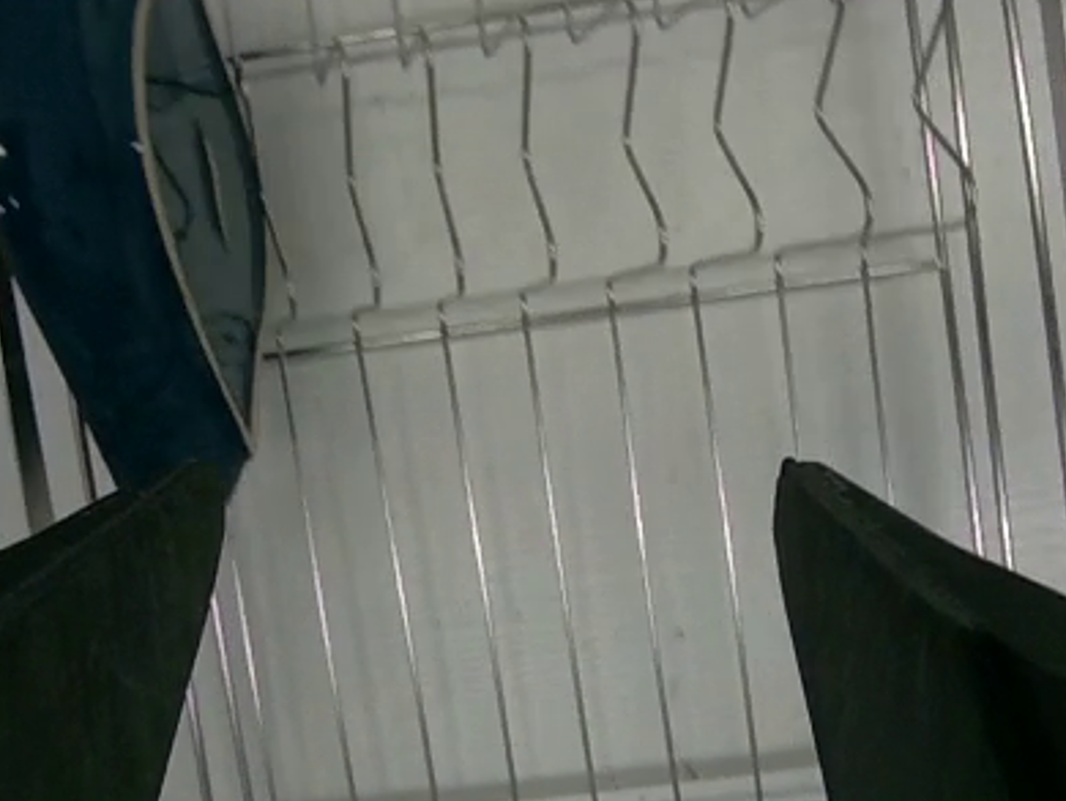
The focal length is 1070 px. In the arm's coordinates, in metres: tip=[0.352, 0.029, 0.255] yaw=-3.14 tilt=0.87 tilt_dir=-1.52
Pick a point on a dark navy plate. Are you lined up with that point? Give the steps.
Dark navy plate: at (105, 220)
Going straight down, the gripper lands at: (562, 401)
Gap right in the picture ≈ -0.113 m
Gap up in the picture ≈ 0.053 m
Picture right, in the arm's axes = (cos(yaw), sin(yaw)) = (cos(-3.14), sin(-3.14)) = (-1.000, -0.002)
Picture up, in the arm's axes = (-sin(yaw), cos(yaw)) = (0.002, -1.000)
Move = gap right × picture right + gap up × picture up = -0.113 × (-1.000, -0.002) + 0.053 × (0.002, -1.000) = (0.113, -0.053) m
New position = tip + move = (0.352, 0.029) + (0.113, -0.053) = (0.465, -0.024) m
Length of the move = √(0.113² + (-0.053)²) = 0.125 m
Lined up (within 0.02 m)? 0.125 ≥ 0.02, so no
